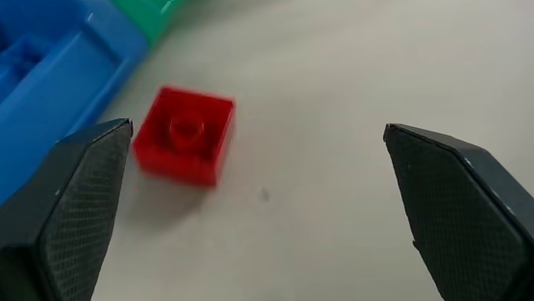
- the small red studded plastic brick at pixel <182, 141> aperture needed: 4 cm
